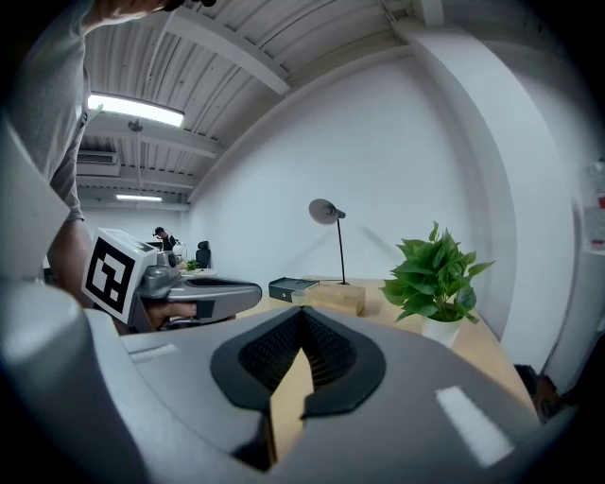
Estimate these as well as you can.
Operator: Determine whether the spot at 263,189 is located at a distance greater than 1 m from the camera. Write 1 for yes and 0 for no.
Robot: 1
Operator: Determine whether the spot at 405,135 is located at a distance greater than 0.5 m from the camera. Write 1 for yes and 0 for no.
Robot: 1
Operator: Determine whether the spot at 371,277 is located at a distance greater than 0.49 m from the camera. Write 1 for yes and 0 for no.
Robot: 1
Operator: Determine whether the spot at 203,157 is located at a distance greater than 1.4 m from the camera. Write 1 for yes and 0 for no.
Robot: 1
